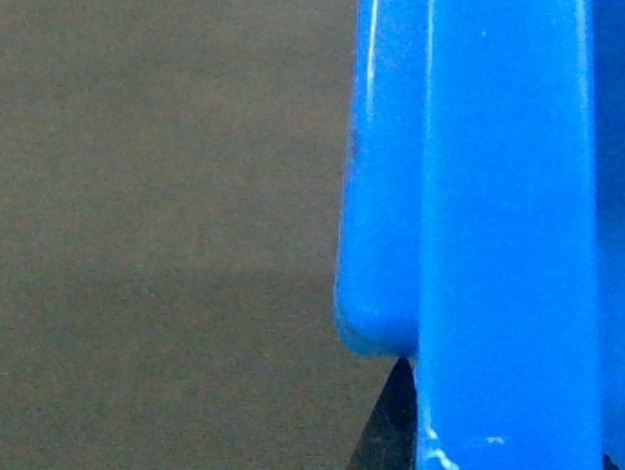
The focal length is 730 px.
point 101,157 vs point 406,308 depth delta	42.6 cm
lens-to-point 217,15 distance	59.3 cm
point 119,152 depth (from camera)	49.8 cm
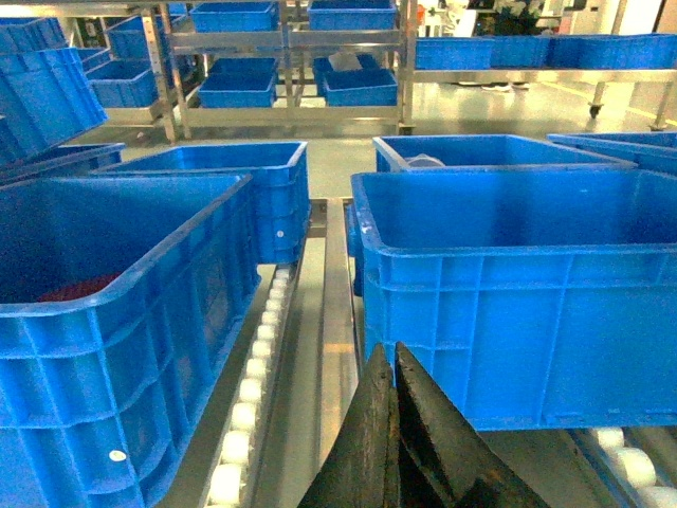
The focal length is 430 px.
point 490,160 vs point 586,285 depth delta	73.5 cm
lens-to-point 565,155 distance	78.2 cm
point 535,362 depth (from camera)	32.4 cm
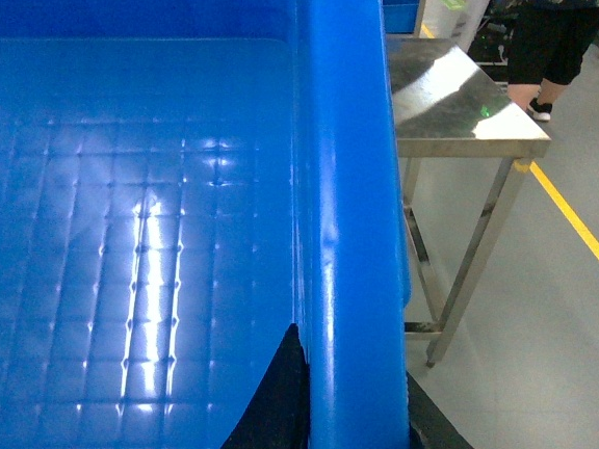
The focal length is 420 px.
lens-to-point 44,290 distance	22.8 cm
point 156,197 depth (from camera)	24.7 cm
